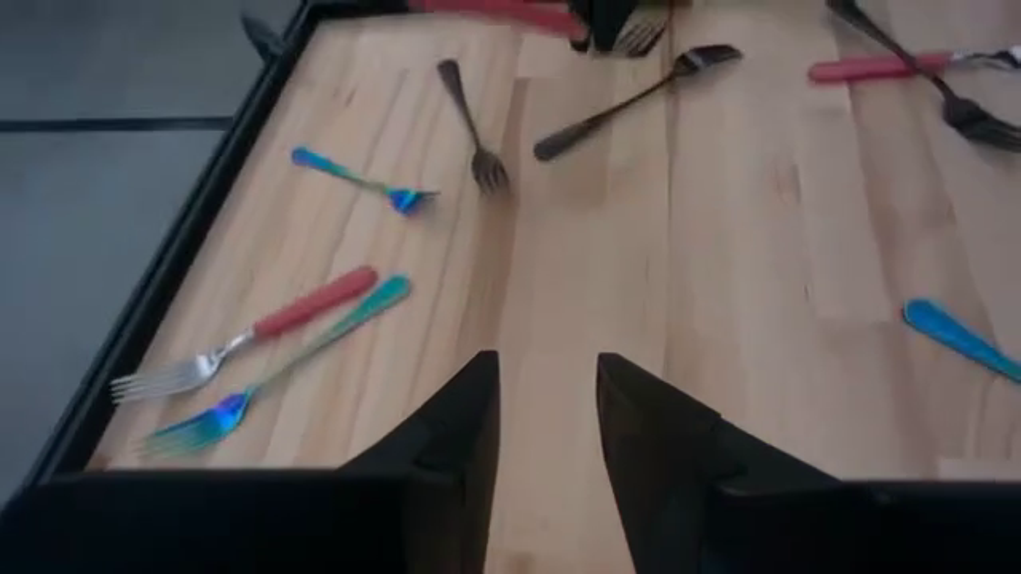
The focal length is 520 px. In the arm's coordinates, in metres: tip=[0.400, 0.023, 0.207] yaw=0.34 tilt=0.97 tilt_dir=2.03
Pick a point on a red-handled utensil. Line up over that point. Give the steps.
Red-handled utensil: pixel (189, 373)
Going straight down, the gripper lands at: (599, 546)
Offset right in the picture: about -0.285 m
Offset up in the picture: about 0.118 m
Picture right, in the arm's axes = (cos(yaw), sin(yaw)) = (cos(0.34), sin(0.34)) = (0.943, 0.333)
Picture up, in the arm's axes = (-sin(yaw), cos(yaw)) = (-0.333, 0.943)
Move = offset right * picture right + offset up * picture up = -0.285 * (0.943, 0.333) + 0.118 * (-0.333, 0.943) = (-0.308, 0.016) m
New position = tip + move = (0.400, 0.023) + (-0.308, 0.016) = (0.092, 0.039) m
Length of the move = sqrt((-0.308)^2 + 0.016^2) = 0.308 m
Lined up already (within 0.02 m)? 0.308 >= 0.02, so no
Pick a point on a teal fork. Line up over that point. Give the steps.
Teal fork: pixel (185, 437)
Going straight down, the gripper lands at: (599, 546)
Offset right in the picture: about -0.272 m
Offset up in the picture: about 0.071 m
Picture right, in the arm's axes = (cos(yaw), sin(yaw)) = (cos(0.34), sin(0.34)) = (0.943, 0.333)
Picture up, in the arm's axes = (-sin(yaw), cos(yaw)) = (-0.333, 0.943)
Move = offset right * picture right + offset up * picture up = -0.272 * (0.943, 0.333) + 0.071 * (-0.333, 0.943) = (-0.280, -0.024) m
New position = tip + move = (0.400, 0.023) + (-0.280, -0.024) = (0.120, -0.001) m
Length of the move = sqrt((-0.280)^2 + (-0.024)^2) = 0.281 m
Lined up already (within 0.02 m)? 0.281 >= 0.02, so no
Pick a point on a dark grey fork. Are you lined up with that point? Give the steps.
Dark grey fork: pixel (487, 166)
Going straight down, the gripper lands at: (599, 546)
Offset right in the picture: about -0.066 m
Offset up in the picture: about 0.284 m
Picture right, in the arm's axes = (cos(yaw), sin(yaw)) = (cos(0.34), sin(0.34)) = (0.943, 0.333)
Picture up, in the arm's axes = (-sin(yaw), cos(yaw)) = (-0.333, 0.943)
Move = offset right * picture right + offset up * picture up = -0.066 * (0.943, 0.333) + 0.284 * (-0.333, 0.943) = (-0.157, 0.246) m
New position = tip + move = (0.400, 0.023) + (-0.157, 0.246) = (0.243, 0.269) m
Length of the move = sqrt((-0.157)^2 + 0.246^2) = 0.292 m
Lined up (within 0.02 m)? 0.292 >= 0.02, so no
